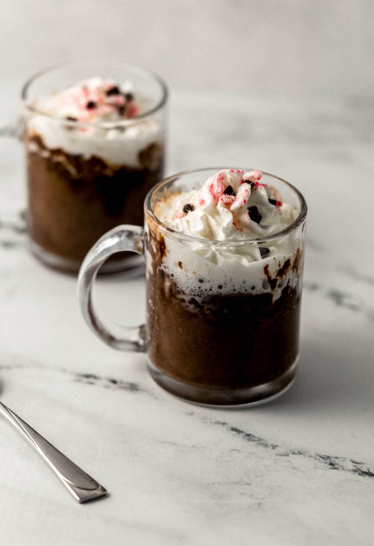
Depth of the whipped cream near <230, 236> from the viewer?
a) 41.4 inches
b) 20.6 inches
b)
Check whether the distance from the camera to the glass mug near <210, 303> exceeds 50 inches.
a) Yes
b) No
b)
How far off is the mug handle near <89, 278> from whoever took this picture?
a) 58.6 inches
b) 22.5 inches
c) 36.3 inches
b)
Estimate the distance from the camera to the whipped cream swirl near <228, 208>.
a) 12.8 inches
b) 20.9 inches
b)
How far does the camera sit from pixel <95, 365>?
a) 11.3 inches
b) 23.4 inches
b)
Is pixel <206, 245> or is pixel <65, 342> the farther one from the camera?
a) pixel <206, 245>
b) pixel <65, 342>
b)
